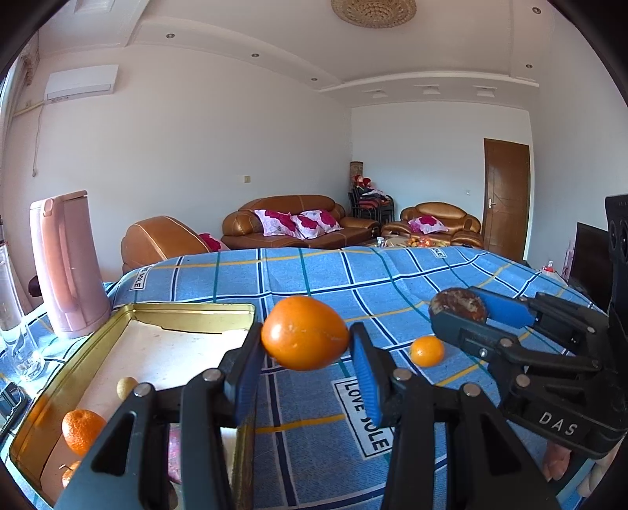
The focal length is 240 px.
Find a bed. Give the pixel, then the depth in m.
The camera can't see the bed from here.
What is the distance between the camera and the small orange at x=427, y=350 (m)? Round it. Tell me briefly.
Estimated at 0.2 m.
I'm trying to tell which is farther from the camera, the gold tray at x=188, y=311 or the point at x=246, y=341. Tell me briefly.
the gold tray at x=188, y=311
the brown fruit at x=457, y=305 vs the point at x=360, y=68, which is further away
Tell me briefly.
I think the point at x=360, y=68.
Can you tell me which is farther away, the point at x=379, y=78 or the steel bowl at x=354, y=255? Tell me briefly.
I'd need a view that shows the steel bowl, and this one doesn't.
